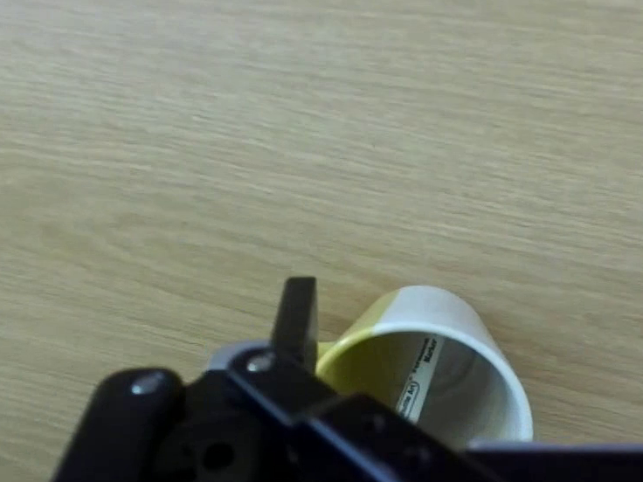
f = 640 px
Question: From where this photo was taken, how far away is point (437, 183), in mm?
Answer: 349 millimetres

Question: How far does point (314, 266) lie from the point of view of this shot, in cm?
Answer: 37.7 centimetres

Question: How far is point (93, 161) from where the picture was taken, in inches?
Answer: 15.4 inches

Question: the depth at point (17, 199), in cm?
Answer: 40.9 centimetres

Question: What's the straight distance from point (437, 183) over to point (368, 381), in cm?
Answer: 11.8 centimetres

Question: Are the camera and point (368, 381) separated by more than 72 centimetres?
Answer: no

